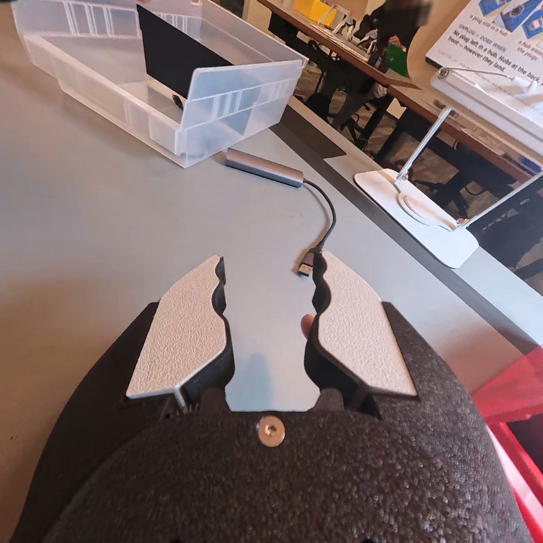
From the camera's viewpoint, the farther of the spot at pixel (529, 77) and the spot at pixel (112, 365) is the spot at pixel (529, 77).
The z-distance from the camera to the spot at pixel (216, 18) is 384 millimetres.
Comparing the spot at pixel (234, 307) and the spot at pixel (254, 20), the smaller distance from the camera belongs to the spot at pixel (234, 307).
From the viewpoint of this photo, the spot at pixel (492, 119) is 273 millimetres away.
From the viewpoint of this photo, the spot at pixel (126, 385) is 62 millimetres away.
